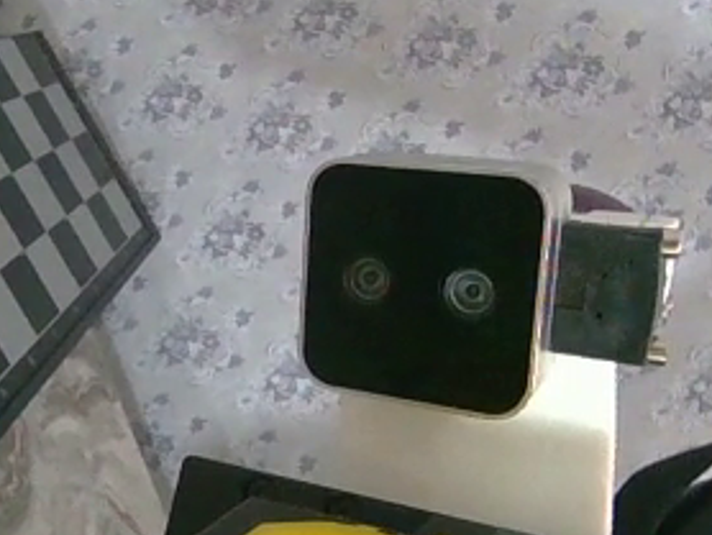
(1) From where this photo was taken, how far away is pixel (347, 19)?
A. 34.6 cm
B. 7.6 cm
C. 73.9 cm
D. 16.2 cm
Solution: C.
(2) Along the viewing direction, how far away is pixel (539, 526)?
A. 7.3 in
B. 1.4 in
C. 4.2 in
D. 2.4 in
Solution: A.
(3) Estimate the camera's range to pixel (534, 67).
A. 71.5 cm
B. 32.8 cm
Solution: A.
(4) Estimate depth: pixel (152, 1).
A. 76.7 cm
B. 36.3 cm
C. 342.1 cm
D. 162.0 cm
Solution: A.
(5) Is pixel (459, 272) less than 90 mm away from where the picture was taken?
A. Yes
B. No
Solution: B.
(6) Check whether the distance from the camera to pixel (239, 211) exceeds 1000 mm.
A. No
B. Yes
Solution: A.
